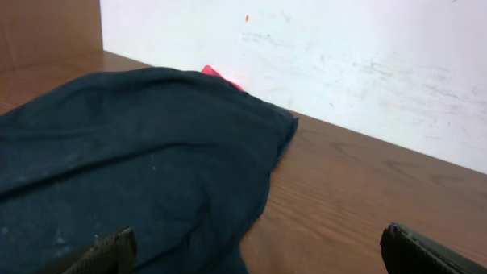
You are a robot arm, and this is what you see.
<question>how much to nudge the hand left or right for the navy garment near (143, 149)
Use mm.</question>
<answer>left: 114</answer>
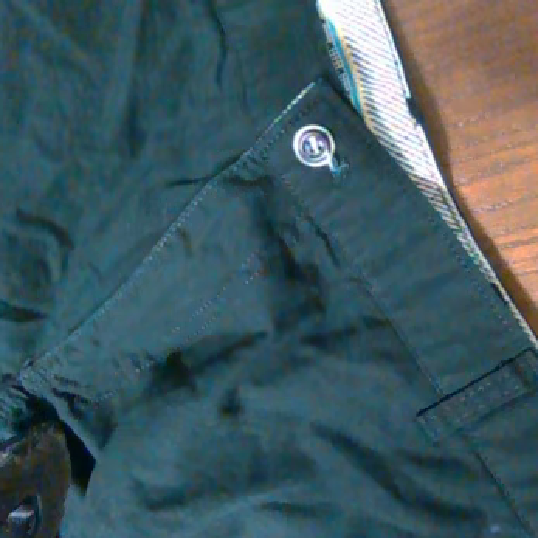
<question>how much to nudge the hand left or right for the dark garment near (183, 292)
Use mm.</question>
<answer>left: 60</answer>
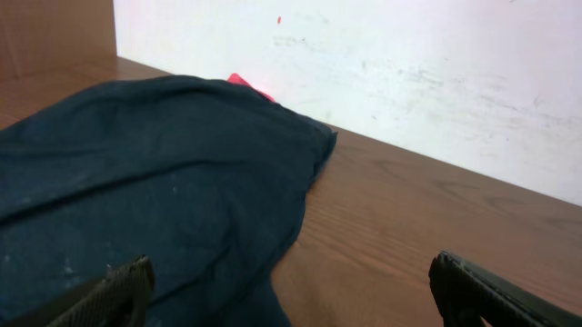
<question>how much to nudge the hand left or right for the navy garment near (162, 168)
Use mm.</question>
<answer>left: 114</answer>
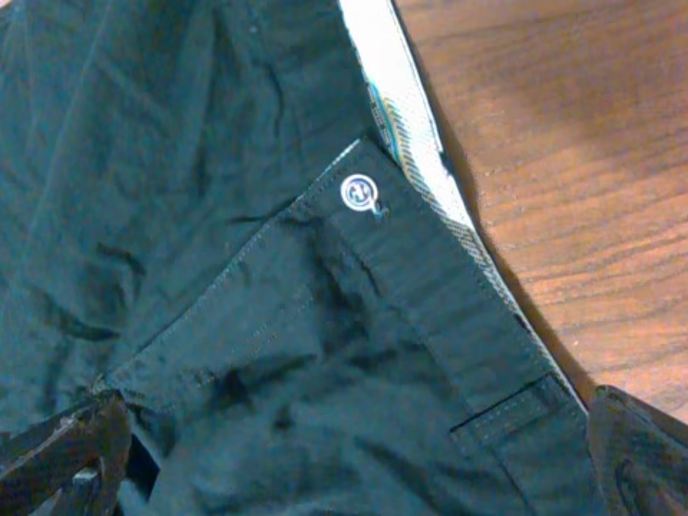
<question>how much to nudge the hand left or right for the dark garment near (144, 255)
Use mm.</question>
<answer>left: 120</answer>
